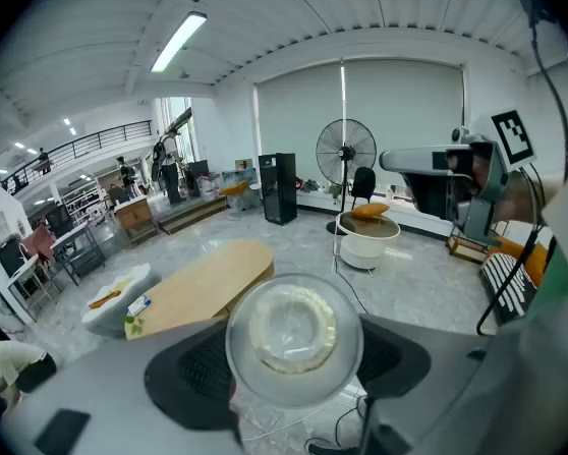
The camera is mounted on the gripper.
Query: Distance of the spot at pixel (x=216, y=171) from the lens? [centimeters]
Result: 425.3
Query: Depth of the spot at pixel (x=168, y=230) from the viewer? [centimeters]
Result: 254.6
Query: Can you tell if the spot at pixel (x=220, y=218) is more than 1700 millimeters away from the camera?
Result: yes
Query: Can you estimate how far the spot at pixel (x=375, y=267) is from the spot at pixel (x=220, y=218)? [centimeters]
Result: 284.0
